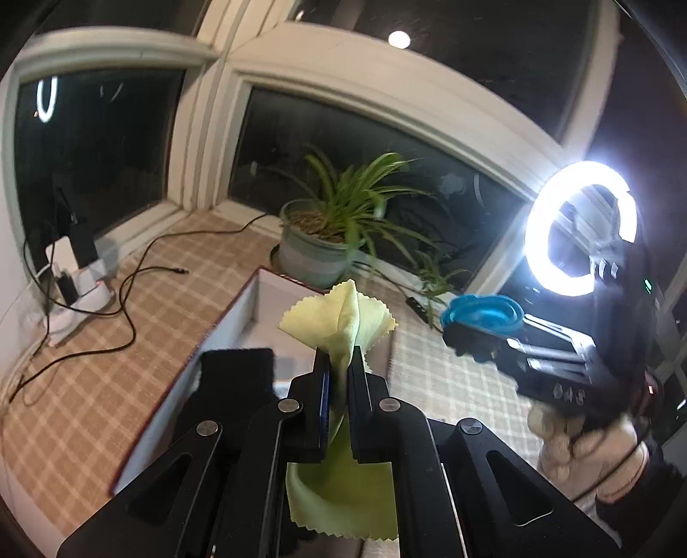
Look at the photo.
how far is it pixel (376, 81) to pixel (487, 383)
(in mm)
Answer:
They're about 599 mm apart.
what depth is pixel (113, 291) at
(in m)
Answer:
About 0.298 m.
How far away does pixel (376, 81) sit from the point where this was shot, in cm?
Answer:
Its depth is about 34.7 cm.
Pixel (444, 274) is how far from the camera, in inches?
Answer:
The camera is 21.0 in from pixel (444, 274).
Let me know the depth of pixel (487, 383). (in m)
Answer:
That's 0.446 m.
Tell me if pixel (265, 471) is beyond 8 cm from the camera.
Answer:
no
